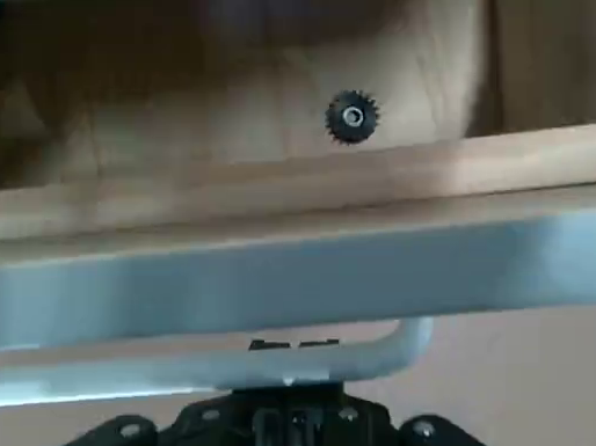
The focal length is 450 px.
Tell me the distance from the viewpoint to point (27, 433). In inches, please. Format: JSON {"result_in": 17.6}
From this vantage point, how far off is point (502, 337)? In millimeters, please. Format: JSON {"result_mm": 375}
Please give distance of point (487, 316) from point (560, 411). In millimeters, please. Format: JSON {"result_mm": 108}
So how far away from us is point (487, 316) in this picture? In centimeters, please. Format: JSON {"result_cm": 37.4}
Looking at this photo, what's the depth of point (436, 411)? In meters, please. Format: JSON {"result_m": 0.390}
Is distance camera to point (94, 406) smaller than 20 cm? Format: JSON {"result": false}
